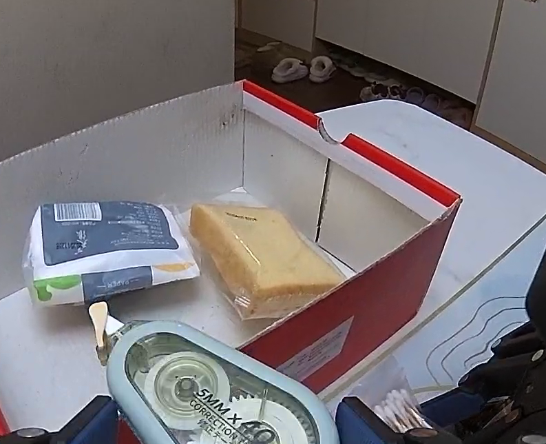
**What is the distance between the camera and the tissue pack? Reply in plain English. (Use "None" if it's out of view.)**
Seen from the camera, the tissue pack lies at a depth of 0.319 m.

**Give me the range from the camera to the spot at 360,43. Reply in plain English.**
From the lens, the spot at 360,43 is about 2.476 m away.

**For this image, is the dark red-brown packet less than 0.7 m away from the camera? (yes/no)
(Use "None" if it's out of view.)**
None

**Out of the spot at 308,52 and the spot at 411,11, which one is the farther away? Reply in plain English.**
Comparing the spot at 411,11 and the spot at 308,52, the more distant object is the spot at 308,52.

**If you stretched a string from the spot at 310,396 straight to the pale blue correction tape dispenser located at 222,431, how long would it be? Reply in plain English. (Use "None" if it's out of view.)**
The pale blue correction tape dispenser located at 222,431 lies at a distance from the spot at 310,396 of about 0.028 m.

